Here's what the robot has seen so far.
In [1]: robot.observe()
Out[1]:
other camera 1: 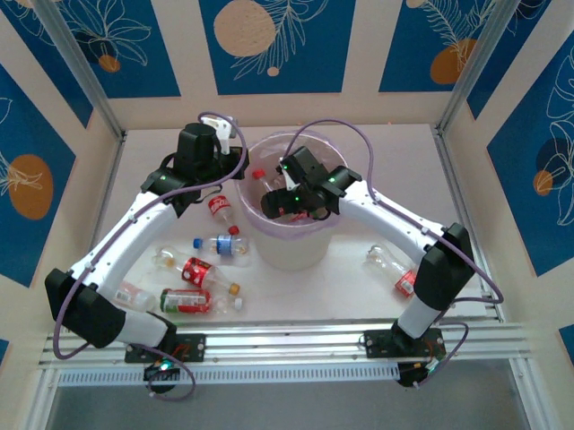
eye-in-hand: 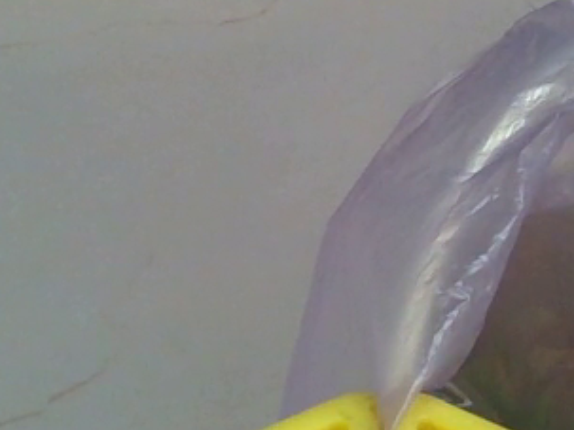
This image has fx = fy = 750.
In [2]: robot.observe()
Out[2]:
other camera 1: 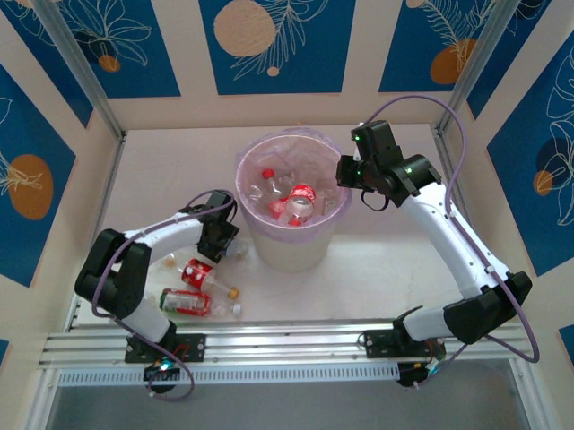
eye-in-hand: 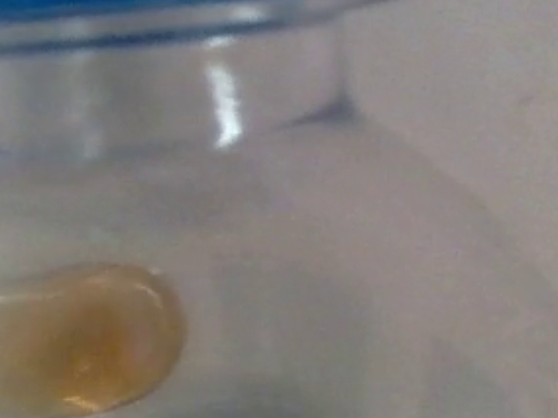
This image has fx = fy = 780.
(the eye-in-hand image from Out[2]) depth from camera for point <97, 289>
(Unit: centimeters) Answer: 8.4cm
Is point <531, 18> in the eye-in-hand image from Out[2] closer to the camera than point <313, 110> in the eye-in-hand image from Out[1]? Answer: yes
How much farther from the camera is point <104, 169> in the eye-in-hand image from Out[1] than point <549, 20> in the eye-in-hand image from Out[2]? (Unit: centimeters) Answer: 34.1cm
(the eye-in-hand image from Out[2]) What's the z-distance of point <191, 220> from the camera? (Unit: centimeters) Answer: 8.9cm
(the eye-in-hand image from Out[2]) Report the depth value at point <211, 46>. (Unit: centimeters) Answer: 8.5cm
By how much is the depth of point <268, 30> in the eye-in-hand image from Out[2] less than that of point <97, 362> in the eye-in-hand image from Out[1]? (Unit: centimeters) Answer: 30.0cm
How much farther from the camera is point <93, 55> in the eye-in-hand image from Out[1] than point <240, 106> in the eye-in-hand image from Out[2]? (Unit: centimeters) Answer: 38.2cm
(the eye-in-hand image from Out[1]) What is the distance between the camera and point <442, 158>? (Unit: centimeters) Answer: 10.7cm
